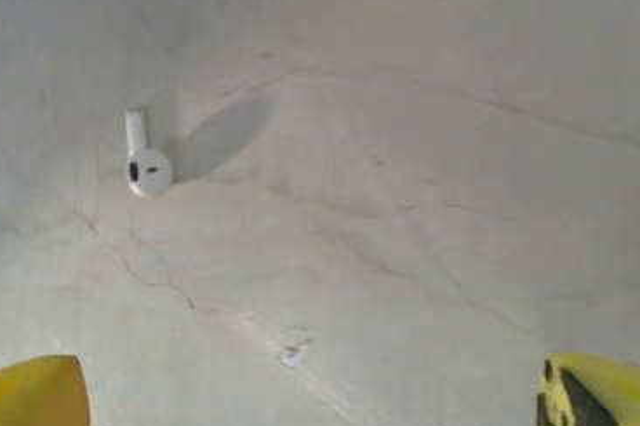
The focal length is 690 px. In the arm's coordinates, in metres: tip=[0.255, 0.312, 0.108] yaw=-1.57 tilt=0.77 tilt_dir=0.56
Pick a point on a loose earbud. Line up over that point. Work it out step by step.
Loose earbud: pixel (148, 167)
Spot straight below the gripper: (475, 325)
Error right in the picture ≈ -0.099 m
Error up in the picture ≈ 0.045 m
Picture right, in the arm's axes = (cos(yaw), sin(yaw)) = (cos(-1.57), sin(-1.57)) = (0.001, -1.000)
Picture up, in the arm's axes = (-sin(yaw), cos(yaw)) = (1.000, 0.001)
Move = error right * picture right + error up * picture up = -0.099 * (0.001, -1.000) + 0.045 * (1.000, 0.001) = (0.045, 0.099) m
New position = tip + move = (0.255, 0.312) + (0.045, 0.099) = (0.300, 0.411) m
Length of the move = sqrt(0.045^2 + 0.099^2) = 0.109 m
Already lined up (within 0.02 m)? 0.109 >= 0.02, so no
